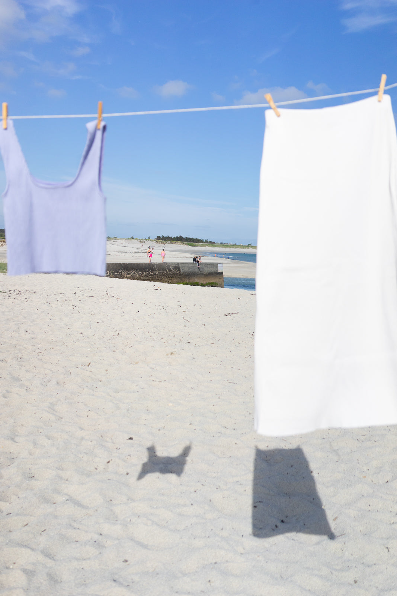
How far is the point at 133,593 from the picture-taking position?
236 centimetres

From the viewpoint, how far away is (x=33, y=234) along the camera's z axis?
2.57 m

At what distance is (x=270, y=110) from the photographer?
2008mm

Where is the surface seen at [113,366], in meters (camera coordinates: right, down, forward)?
(-1.25, 1.01, 6.03)

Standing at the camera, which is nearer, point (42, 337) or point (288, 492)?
point (288, 492)

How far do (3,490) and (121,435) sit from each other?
123cm

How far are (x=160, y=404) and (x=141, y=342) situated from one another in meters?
2.44

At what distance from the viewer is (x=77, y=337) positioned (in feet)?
23.9

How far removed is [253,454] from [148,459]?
991mm

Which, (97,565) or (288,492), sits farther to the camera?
(288,492)

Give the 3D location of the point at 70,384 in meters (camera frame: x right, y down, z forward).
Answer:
(-1.66, 1.13, 5.29)

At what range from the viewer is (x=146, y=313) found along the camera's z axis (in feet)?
30.2

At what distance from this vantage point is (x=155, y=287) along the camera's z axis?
43.2ft

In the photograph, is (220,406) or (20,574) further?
(220,406)

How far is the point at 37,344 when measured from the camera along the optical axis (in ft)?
22.1

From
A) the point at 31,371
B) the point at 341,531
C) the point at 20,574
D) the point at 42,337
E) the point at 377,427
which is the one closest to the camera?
the point at 20,574

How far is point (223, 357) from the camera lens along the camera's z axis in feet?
22.1

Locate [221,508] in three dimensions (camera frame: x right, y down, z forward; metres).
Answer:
(0.17, 1.60, 3.12)

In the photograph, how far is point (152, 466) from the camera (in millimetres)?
3627

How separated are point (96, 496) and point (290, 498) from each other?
1539 millimetres

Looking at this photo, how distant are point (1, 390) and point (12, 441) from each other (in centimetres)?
126

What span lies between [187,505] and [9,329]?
5384 millimetres

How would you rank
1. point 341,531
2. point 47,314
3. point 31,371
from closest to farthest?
point 341,531
point 31,371
point 47,314
